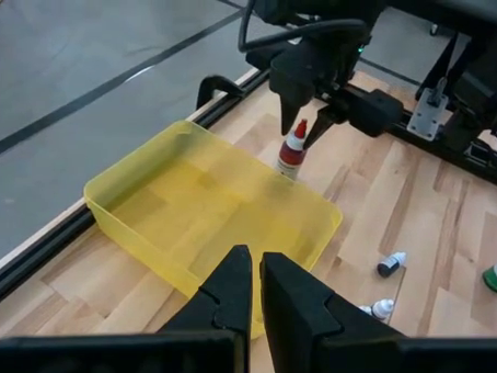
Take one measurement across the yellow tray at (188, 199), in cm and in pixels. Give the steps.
True size ~ 19.3 cm
Edge pixels: (165, 279), (245, 152)
Apparent size = sqrt((245 - 165)**2 + (279 - 152)**2) = 150 px
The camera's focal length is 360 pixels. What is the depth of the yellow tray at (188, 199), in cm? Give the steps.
Distance = focal length * true size / apparent size = 360 * 19.3 / 150 = 46.3 cm
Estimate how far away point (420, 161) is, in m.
0.62
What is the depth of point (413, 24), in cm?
332.1
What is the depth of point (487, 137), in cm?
69.3
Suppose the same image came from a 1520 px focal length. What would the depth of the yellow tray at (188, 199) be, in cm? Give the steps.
Distance = focal length * true size / apparent size = 1520 * 19.3 / 150 = 195.6 cm
